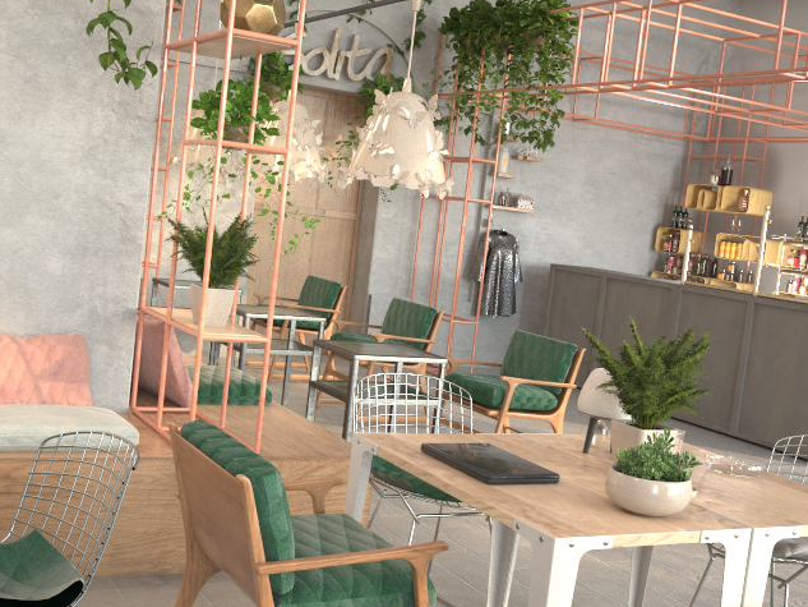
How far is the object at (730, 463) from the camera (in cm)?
399.8
